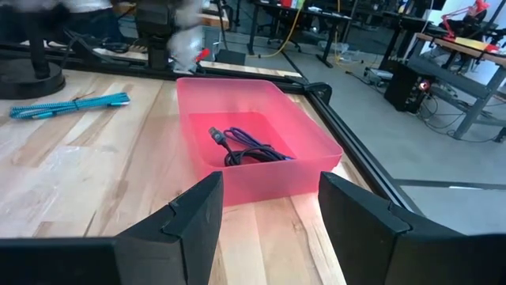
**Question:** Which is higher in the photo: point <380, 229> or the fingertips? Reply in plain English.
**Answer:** In the photo, the fingertips appear higher than point <380, 229>.

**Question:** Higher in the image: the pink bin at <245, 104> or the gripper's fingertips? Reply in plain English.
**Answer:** In the image, the pink bin at <245, 104> appears higher than the gripper's fingertips.

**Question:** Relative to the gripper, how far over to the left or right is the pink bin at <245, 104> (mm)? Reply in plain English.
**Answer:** To line the gripper up with the pink bin at <245, 104>, it needs to move 25 mm to the left.

